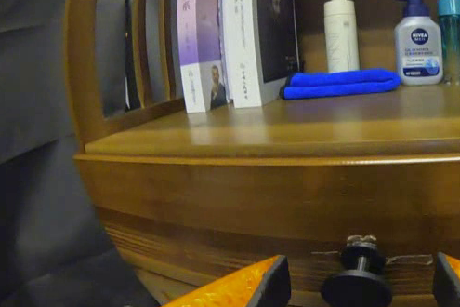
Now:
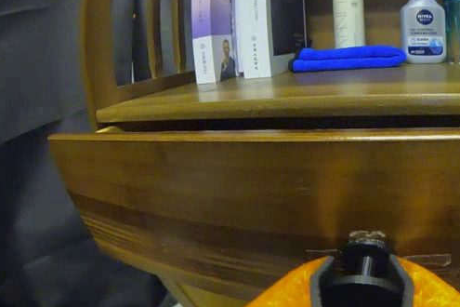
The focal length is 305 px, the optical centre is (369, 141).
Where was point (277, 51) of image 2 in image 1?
[267, 78]
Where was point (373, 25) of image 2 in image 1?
[366, 44]
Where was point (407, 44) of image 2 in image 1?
[402, 65]
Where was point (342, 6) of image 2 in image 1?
[334, 26]
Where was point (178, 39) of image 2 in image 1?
[167, 64]
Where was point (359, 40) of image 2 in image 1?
[352, 62]
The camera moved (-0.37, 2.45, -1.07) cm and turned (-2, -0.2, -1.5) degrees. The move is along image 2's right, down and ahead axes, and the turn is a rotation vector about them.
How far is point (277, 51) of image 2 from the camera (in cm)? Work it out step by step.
In image 1: (267, 78)
Lens distortion: too large to triangulate
Depth by eye: about 34.0 cm
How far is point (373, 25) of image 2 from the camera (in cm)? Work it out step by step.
In image 1: (366, 44)
Lens distortion: too large to triangulate
Depth by eye: about 48.1 cm
